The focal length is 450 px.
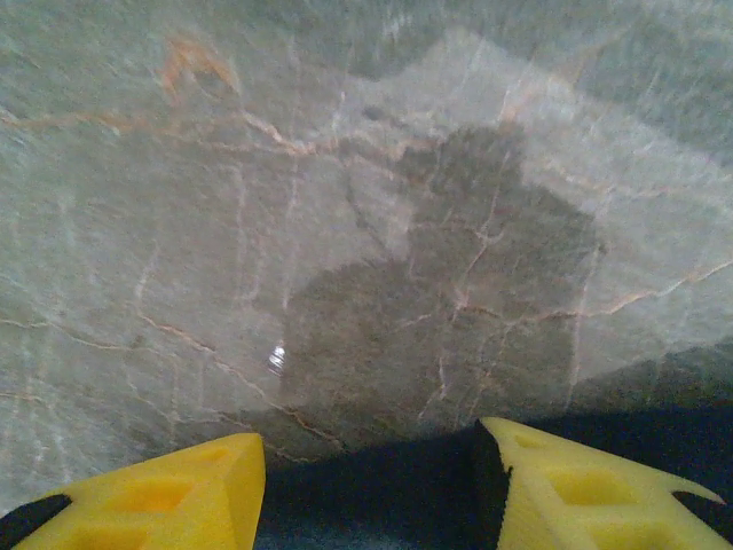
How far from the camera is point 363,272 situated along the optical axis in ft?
0.338

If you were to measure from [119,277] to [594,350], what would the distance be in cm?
11.5

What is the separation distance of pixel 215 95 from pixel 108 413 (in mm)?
91

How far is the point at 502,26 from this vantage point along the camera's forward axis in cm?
8.8

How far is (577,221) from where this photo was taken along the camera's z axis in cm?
9.2

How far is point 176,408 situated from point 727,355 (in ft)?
0.425

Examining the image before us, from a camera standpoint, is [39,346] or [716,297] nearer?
[716,297]

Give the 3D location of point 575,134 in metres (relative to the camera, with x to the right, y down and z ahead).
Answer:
(0.043, -0.028, 0.089)

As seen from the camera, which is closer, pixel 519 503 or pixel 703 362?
pixel 519 503

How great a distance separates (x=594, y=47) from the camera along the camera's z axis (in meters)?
0.085

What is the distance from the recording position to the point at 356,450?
0.370 ft

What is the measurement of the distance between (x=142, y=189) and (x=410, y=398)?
8.2 cm

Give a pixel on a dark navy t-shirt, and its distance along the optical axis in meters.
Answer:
(647, 425), 0.098 meters

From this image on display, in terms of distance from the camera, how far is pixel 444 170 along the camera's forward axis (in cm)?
9.5

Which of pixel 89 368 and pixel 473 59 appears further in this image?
pixel 89 368

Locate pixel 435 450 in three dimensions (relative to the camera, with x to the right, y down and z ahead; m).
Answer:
(0.018, 0.042, 0.108)

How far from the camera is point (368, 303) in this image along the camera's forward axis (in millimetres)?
104

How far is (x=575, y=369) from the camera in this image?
9.8 centimetres
